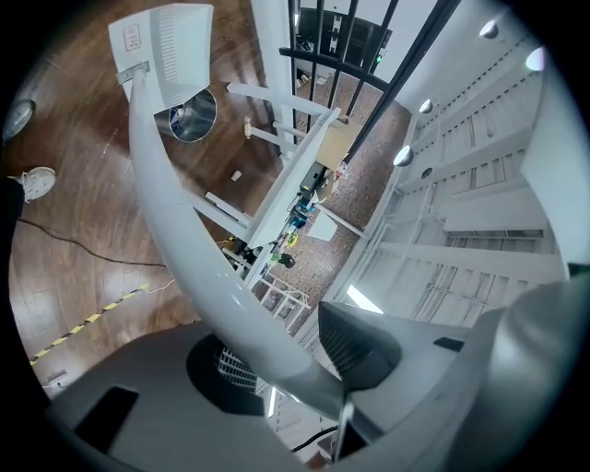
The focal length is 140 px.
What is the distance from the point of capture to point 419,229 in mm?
2269

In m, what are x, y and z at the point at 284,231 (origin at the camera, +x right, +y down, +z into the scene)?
(-0.102, -0.031, 1.375)

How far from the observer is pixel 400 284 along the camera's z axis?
213.9cm

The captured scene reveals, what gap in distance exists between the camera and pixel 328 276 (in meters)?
3.579

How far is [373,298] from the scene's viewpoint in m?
2.609

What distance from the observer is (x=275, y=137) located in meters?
1.050

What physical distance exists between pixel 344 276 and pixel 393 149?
4144 millimetres

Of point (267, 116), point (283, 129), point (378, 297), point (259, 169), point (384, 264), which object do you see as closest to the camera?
point (267, 116)

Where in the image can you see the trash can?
[190,117]

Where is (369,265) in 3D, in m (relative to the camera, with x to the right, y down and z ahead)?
(2.020, 0.842, 3.468)

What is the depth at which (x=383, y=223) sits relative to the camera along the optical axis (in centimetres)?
310.6

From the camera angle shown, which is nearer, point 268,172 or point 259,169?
point 259,169

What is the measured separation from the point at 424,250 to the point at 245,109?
2.834 m

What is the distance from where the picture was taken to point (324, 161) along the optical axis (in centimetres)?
69.2

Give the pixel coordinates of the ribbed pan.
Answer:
[171,52]

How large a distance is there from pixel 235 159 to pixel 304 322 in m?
4.184

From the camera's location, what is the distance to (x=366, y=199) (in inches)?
136.23

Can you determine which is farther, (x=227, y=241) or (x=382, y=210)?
(x=382, y=210)

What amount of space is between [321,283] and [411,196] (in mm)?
3383
